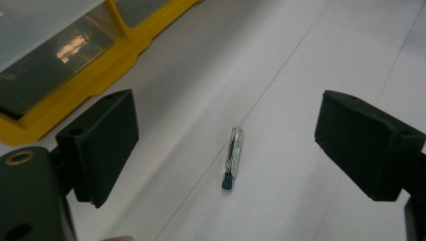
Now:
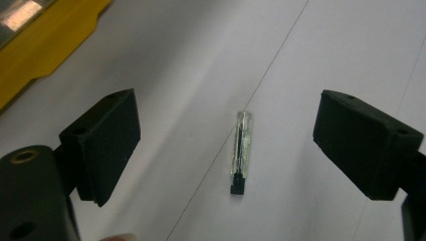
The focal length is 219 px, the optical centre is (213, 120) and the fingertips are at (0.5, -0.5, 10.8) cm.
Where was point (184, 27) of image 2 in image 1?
[198, 65]
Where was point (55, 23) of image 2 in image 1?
[110, 60]
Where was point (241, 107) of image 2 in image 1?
[236, 125]
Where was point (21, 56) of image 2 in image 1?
[86, 80]
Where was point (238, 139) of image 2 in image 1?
[230, 148]
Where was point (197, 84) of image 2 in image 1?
[204, 107]
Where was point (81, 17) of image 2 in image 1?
[128, 56]
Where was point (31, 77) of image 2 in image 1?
[88, 95]
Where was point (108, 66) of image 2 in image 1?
[140, 91]
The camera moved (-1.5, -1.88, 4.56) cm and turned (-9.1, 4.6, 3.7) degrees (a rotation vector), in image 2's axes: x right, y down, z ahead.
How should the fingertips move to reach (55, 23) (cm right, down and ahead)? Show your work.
Match in image 1: (110, 60)
Lens distortion: small
Without the rotation = (110, 60) rotated by (9.1, -4.6, -3.7) degrees = (75, 25)
Shift in x = 75 - 55 = 20 px
Pixels from centre = 75 - 213 = -138 px
Depth = (focal length * move right - pixels from centre * move ahead) / shift = (219 * (-1.5) - (-138) * 4.56) / 20 = (-328.5 - (-629.28)) / 20 = 300.78 / 20 = 15.0 cm
Right of the camera ~ -10.9 cm
Down from the camera ~ -6.8 cm
Offset = (right, down, depth) - fingertips = (-10.9, -6.8, 15.0) - (0.5, -0.5, 10.8) = (-11.4, -6.3, 4.2) cm
Between the fingers? no
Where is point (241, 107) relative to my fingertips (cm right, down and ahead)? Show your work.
Match in image 1: (236, 125)
Lens distortion: small
Without the rotation = (236, 125) rotated by (9.1, -4.6, -3.7) degrees = (218, 89)
Shift in x = 218 - 241 = -23 px
Pixels from centre = 218 - 213 = 5 px
Depth = (focal length * move right - pixels from centre * move ahead) / shift = (219 * (-1.5) - 5 * 4.56) / (-23) = (-328.5 - 22.8) / (-23) = -351.3 / (-23) = 15.3 cm
Right of the camera = (x - centre x) * depth / focal length = (241 - 213) * 15.3 / 219 = 2.0 cm
Down from the camera = (y - centre y) * depth / focal length = (107 - 120) * 15.3 / 219 = -0.9 cm
Offset = (right, down, depth) - fingertips = (2.0, -0.9, 15.3) - (0.5, -0.5, 10.8) = (1.5, -0.4, 4.5) cm
Between the fingers? no
